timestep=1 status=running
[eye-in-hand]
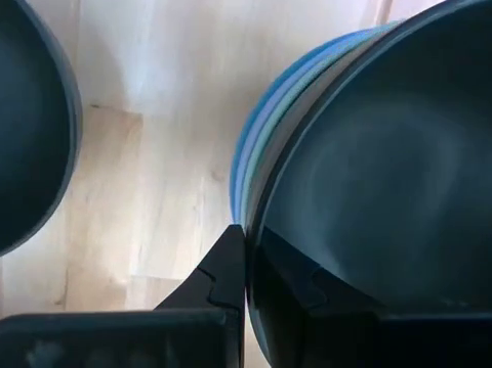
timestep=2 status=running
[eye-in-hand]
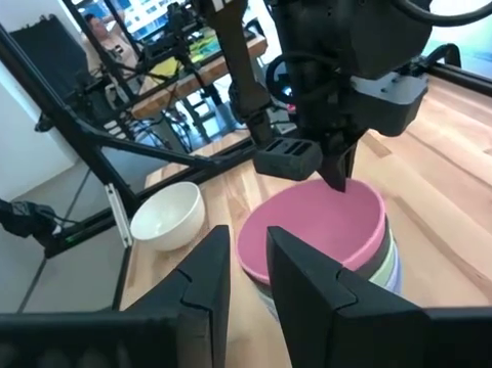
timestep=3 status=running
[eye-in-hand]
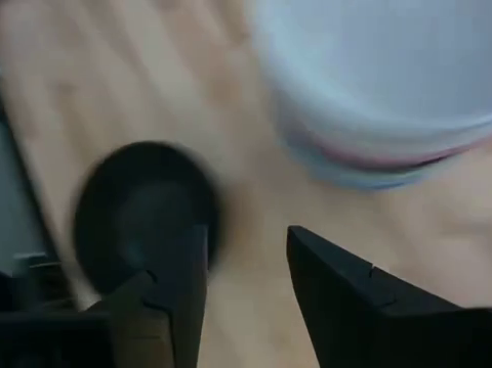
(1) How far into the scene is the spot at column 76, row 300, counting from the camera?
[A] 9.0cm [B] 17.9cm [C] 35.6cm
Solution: C
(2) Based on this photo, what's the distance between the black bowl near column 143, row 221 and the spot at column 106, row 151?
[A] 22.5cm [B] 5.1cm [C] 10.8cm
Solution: C
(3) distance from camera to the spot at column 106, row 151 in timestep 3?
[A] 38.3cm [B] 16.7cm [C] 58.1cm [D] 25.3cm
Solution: A
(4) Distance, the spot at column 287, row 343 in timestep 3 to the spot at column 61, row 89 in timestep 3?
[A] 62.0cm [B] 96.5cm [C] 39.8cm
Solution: C
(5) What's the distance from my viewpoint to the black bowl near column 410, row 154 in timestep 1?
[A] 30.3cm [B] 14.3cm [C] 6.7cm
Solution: B
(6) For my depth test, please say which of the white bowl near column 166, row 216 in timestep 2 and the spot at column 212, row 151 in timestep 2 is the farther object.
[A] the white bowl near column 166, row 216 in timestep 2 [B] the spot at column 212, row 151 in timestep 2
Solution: B
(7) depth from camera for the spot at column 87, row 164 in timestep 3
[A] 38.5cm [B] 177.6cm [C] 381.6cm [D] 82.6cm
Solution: A
